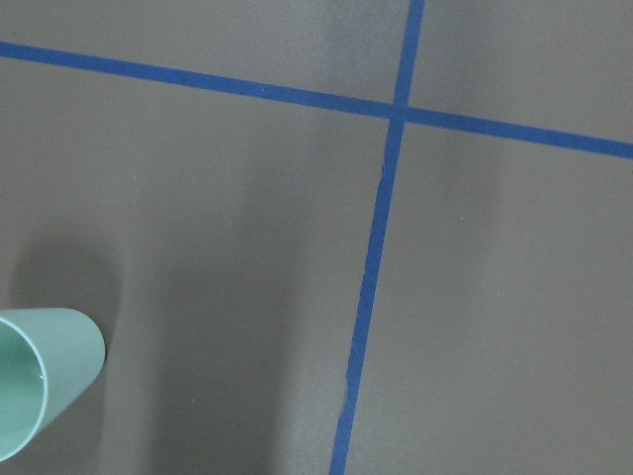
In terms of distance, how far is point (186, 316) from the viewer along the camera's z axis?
31.1cm

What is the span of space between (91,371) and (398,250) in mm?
212

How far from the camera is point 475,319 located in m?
0.31

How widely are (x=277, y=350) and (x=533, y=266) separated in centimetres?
18.2

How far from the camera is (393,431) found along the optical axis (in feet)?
1.01

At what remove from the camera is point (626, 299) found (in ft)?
1.01

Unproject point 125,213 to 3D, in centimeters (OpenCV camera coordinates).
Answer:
(-13.1, -1.5, 31.2)

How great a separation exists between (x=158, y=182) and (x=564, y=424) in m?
0.32

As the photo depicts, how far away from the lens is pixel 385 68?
30.9 centimetres

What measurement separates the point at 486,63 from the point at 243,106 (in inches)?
6.56

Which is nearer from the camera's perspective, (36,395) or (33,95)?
(36,395)

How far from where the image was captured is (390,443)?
30.9 cm

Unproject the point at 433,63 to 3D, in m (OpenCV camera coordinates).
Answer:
(0.079, -0.116, 0.309)

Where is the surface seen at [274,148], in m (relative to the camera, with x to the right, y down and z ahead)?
(-0.029, -0.059, 0.311)

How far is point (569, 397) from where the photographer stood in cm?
30.7

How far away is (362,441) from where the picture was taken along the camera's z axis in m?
0.31

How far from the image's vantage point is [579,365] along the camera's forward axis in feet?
1.01

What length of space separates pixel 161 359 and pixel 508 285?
241 mm

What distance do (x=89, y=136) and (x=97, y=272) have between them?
94mm
